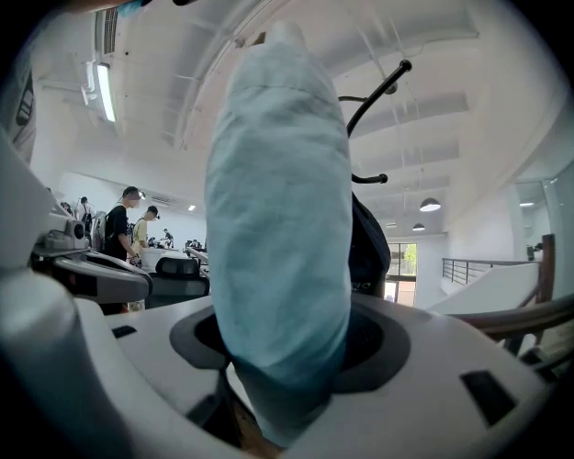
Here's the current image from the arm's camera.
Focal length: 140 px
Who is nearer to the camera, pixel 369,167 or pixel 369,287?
Pixel 369,287.
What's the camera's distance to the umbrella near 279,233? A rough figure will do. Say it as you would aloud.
Six centimetres.
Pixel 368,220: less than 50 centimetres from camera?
Yes.
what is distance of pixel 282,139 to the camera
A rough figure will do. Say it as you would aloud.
Six centimetres.
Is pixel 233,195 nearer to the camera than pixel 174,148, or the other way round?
Pixel 233,195.
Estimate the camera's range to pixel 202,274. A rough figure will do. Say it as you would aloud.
One hundred four centimetres.
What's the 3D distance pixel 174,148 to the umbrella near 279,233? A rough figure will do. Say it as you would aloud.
Four hundred sixty-one centimetres.
